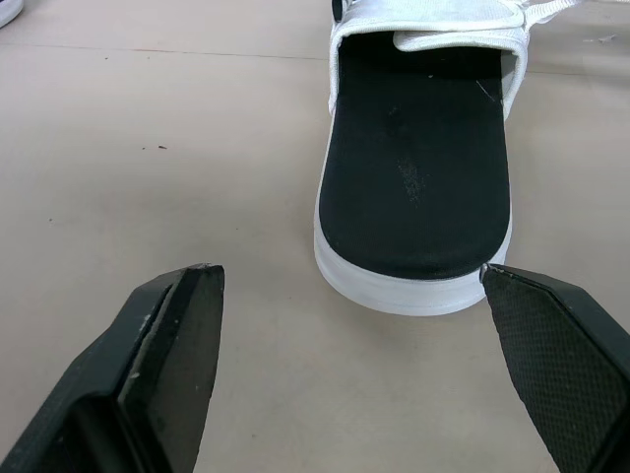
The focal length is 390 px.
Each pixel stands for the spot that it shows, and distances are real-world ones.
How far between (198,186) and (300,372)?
0.321 feet

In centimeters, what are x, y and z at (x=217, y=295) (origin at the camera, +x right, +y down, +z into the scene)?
(-2.4, 1.4, 9.4)

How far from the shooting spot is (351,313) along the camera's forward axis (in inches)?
5.36

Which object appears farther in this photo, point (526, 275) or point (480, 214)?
point (480, 214)

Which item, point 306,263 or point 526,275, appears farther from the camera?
point 306,263

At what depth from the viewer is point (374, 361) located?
5.03 inches

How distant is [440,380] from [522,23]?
15.2 cm

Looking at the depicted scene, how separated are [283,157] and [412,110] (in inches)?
2.40

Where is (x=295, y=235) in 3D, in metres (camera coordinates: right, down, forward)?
(-0.008, -0.001, 0.155)

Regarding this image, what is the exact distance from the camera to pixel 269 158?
18.2 centimetres

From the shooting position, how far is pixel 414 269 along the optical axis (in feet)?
0.430

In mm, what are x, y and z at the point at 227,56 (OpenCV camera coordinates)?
(-58, -117, 249)

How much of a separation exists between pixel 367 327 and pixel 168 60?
0.222 metres

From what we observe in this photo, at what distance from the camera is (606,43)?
9.20 inches

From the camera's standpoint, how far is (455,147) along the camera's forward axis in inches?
6.08

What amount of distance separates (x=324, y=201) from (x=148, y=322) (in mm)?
96

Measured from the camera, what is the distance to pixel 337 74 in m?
0.177

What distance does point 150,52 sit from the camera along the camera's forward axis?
0.261m

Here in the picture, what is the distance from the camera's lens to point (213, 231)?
161 millimetres

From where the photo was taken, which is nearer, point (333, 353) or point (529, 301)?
point (529, 301)
